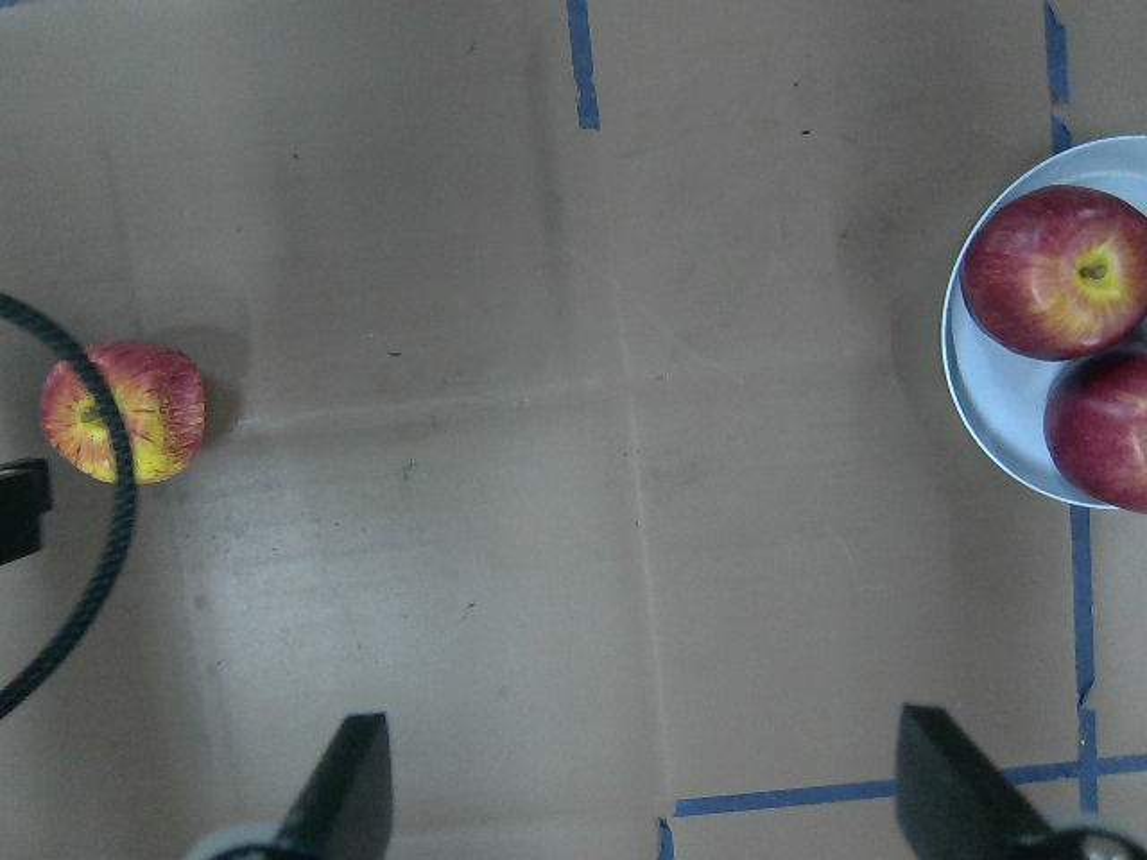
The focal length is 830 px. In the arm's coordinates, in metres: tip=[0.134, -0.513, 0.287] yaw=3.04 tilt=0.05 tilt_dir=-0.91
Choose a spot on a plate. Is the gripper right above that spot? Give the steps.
Plate: at (997, 386)
Where the gripper would land: (621, 509)
Offset right in the image ~ 0.192 m
Offset up in the image ~ 0.064 m
Image right, in the arm's axes = (cos(yaw), sin(yaw)) = (cos(3.04), sin(3.04)) = (-0.995, 0.101)
Image up, in the arm's axes = (-sin(yaw), cos(yaw)) = (-0.101, -0.995)
Move = offset right * image right + offset up * image up = 0.192 * (-0.995, 0.101) + 0.064 * (-0.101, -0.995) = (-0.198, -0.044) m
New position = tip + move = (0.134, -0.513) + (-0.198, -0.044) = (-0.064, -0.557) m
Distance to move = sqrt((-0.198)**2 + (-0.044)**2) = 0.203 m
Lined up (within 0.02 m)? 0.203 >= 0.02, so no
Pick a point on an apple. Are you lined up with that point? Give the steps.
Apple: at (1052, 276)
Where the gripper would land: (621, 509)
Offset right in the image ~ 0.185 m
Offset up in the image ~ 0.110 m
Image right, in the arm's axes = (cos(yaw), sin(yaw)) = (cos(3.04), sin(3.04)) = (-0.995, 0.101)
Image up, in the arm's axes = (-sin(yaw), cos(yaw)) = (-0.101, -0.995)
Move = offset right * image right + offset up * image up = 0.185 * (-0.995, 0.101) + 0.110 * (-0.101, -0.995) = (-0.195, -0.091) m
New position = tip + move = (0.134, -0.513) + (-0.195, -0.091) = (-0.061, -0.604) m
Distance to move = sqrt((-0.195)**2 + (-0.091)**2) = 0.215 m
Lined up (within 0.02 m)? 0.215 >= 0.02, so no
